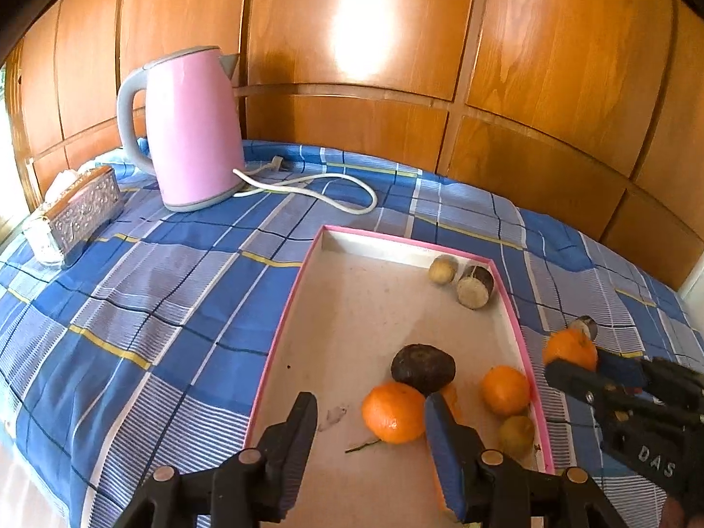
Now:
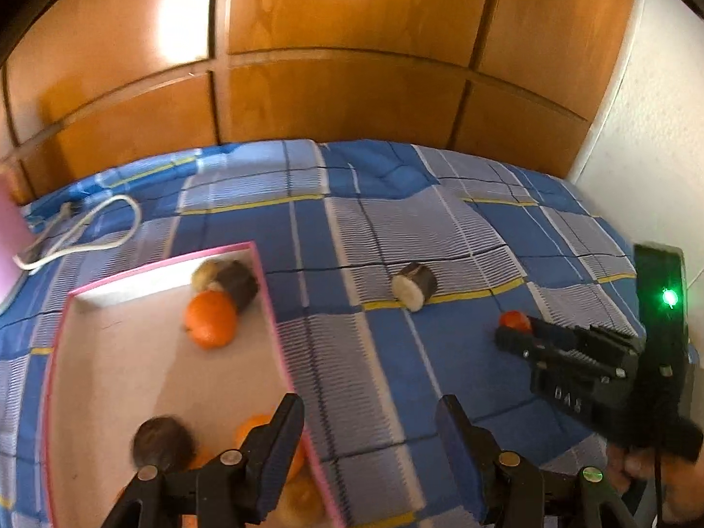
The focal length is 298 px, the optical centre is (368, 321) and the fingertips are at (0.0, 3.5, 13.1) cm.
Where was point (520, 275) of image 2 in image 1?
[640, 349]
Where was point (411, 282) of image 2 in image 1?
[586, 326]
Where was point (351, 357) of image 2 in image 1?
[543, 361]
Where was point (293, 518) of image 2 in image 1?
[519, 437]
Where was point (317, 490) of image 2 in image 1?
[533, 426]
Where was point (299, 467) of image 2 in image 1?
[524, 407]
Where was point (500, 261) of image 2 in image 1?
[629, 336]
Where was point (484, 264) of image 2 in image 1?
[619, 335]
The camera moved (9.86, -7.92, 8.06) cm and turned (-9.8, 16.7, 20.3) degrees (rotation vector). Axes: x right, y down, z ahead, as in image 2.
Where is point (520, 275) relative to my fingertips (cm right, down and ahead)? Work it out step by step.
Same point in image 1: (640, 349)
Lens distortion: too large to triangulate
Depth by eye ≈ 26.1 cm
Right of the camera ≈ 14.8 cm
Down from the camera ≈ -4.5 cm
From the fingertips = (right, down, depth) − fingertips = (14.8, -4.5, 26.1) − (0.0, 3.5, 13.1) = (14.8, -8.0, 13.0) cm
Would the fingertips close on that exact spot? no
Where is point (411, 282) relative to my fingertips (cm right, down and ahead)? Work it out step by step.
Same point in image 1: (586, 326)
Lens distortion: too large to triangulate
Depth by eye ≈ 22.0 cm
Right of the camera = (x − centre x) × depth ÷ focal length = (411 − 368) × 22.0 ÷ 298 = 3.2 cm
Down from the camera = (y − centre y) × depth ÷ focal length = (282 − 321) × 22.0 ÷ 298 = -2.9 cm
From the fingertips = (right, down, depth) − fingertips = (3.2, -2.9, 22.0) − (0.0, 3.5, 13.1) = (3.2, -6.4, 8.9) cm
Would the fingertips close on that exact spot? no
